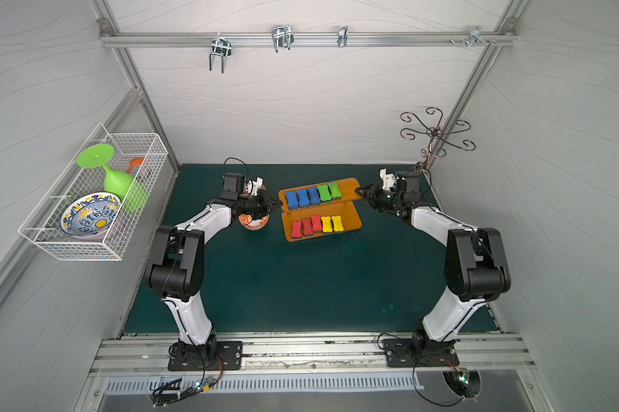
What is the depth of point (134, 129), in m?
0.961
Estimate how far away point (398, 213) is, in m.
0.751
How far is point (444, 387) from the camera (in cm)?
71.0
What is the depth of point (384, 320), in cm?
83.4
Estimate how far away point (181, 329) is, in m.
0.600
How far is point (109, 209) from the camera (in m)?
0.650
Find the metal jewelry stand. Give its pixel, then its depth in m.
(436, 137), 0.894 m
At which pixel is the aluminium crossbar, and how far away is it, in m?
(481, 41), 0.752 m
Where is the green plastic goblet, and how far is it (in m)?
(97, 155), 0.592 m
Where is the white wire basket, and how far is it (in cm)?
(103, 201), 64.0 cm
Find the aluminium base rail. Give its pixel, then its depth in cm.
(262, 356), 76.7 cm
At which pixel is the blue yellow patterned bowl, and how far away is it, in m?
(93, 214), 0.640 m
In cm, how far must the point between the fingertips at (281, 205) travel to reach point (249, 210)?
13.8
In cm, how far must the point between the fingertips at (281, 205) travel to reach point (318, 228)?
17.5
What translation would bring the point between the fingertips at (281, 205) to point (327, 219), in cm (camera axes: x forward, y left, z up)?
9.1, -17.4, -5.9
